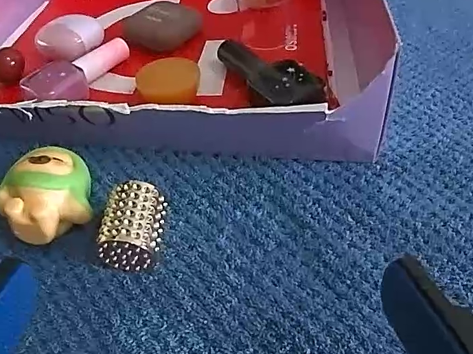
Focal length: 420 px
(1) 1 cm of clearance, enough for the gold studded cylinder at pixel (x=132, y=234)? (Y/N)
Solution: N
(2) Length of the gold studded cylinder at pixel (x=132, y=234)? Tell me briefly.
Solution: Roughly 3.8 cm.
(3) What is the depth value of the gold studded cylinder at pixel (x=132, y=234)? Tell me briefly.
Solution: 15.6 cm.
